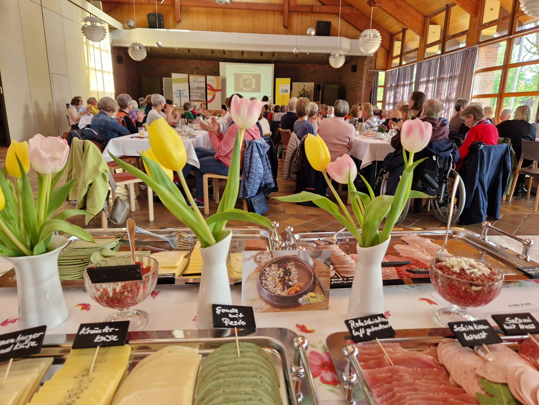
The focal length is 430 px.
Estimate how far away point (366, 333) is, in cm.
65.6
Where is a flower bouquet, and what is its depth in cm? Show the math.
Position in the image: (191, 215)
Endpoints: (162, 118), (212, 325)
Apparent size = √((212 − 162)² + (325 − 118)²) = 213 px
Actual size ≈ 32.8 cm
Depth = focal length × actual size / apparent size = 430 × 32.8 / 213 = 66.2 cm
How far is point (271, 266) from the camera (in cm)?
76.9
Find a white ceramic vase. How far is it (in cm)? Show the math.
Position in the image: (214, 281)
Endpoints: (205, 328), (225, 231)
Apparent size = √((225 − 205)² + (328 − 231)²) = 99 px
Actual size ≈ 15.9 cm
Depth = focal length × actual size / apparent size = 430 × 15.9 / 99 = 69.1 cm
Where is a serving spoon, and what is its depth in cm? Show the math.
Position in the image: (448, 217)
Endpoints: (438, 262), (458, 175)
Apparent size = √((458 − 438)² + (262 − 175)²) = 89 px
Actual size ≈ 14.8 cm
Depth = focal length × actual size / apparent size = 430 × 14.8 / 89 = 71.5 cm
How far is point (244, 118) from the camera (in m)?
0.663
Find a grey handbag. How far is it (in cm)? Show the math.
Position in the image: (117, 206)
Endpoints: (109, 171), (121, 224)
Apparent size = √((121 − 109)² + (224 − 171)²) = 54 px
Actual size ≈ 28.6 cm
Depth = focal length × actual size / apparent size = 430 × 28.6 / 54 = 227.7 cm
